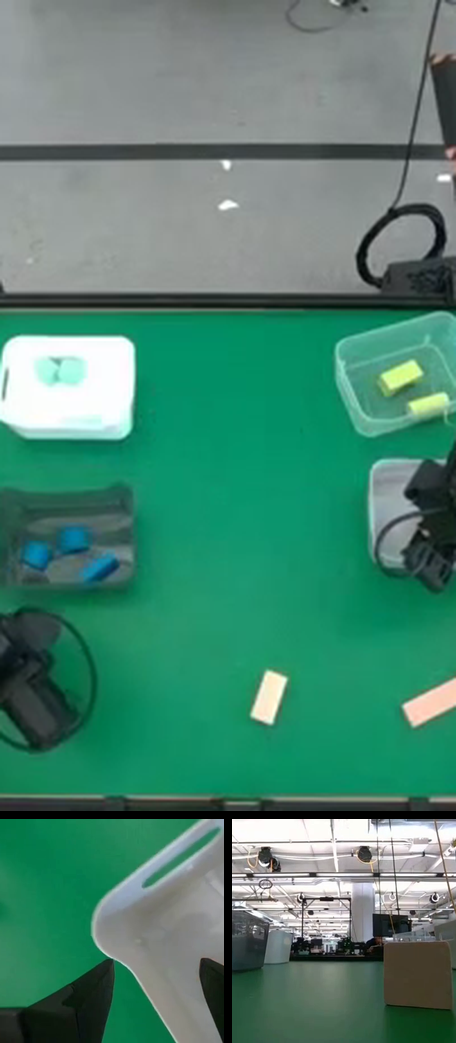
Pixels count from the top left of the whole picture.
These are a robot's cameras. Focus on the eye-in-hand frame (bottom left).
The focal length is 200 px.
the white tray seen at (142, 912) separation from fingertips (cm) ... 8.1
